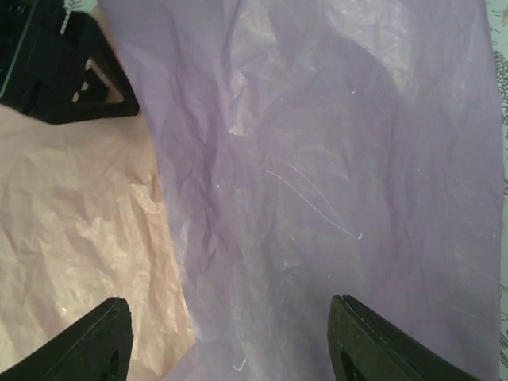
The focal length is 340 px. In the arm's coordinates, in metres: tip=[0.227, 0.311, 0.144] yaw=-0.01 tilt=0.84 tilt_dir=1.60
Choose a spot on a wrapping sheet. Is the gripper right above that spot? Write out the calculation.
Wrapping sheet: at (320, 101)
Going straight down, the gripper lands at: (246, 326)
Offset right in the picture ≈ 0.059 m
Offset up in the picture ≈ 0.159 m
Picture right, in the arm's axes = (cos(yaw), sin(yaw)) = (cos(-0.01), sin(-0.01)) = (1.000, -0.010)
Picture up, in the arm's axes = (-sin(yaw), cos(yaw)) = (0.010, 1.000)
Move = offset right × picture right + offset up × picture up = 0.059 × (1.000, -0.010) + 0.159 × (0.010, 1.000) = (0.061, 0.158) m
Target = tip + move = (0.227, 0.311) + (0.061, 0.158) = (0.288, 0.469) m
Length of the move = √(0.061² + 0.158²) = 0.169 m
Lined up (within 0.02 m)? 0.169 ≥ 0.02, so no
